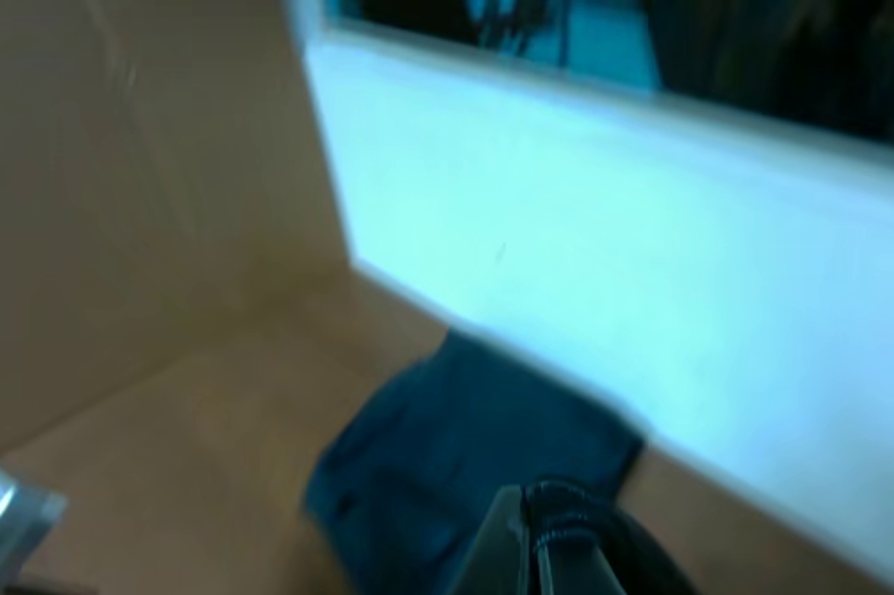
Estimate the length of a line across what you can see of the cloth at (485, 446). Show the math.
True size ≈ 30.0 cm
Edges: (334, 548), (569, 390)
Apparent size = √((569 − 334)² + (548 − 390)²) = 283 px
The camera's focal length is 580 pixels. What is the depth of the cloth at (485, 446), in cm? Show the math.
Distance from the camera = focal length × true size / apparent size = 580 × 30.0 / 283 = 61.5 cm
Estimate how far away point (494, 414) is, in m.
0.644
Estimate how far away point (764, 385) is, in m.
0.542
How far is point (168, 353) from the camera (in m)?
0.818
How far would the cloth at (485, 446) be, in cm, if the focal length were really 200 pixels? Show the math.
Distance from the camera = focal length × true size / apparent size = 200 × 30.0 / 283 = 21.2 cm
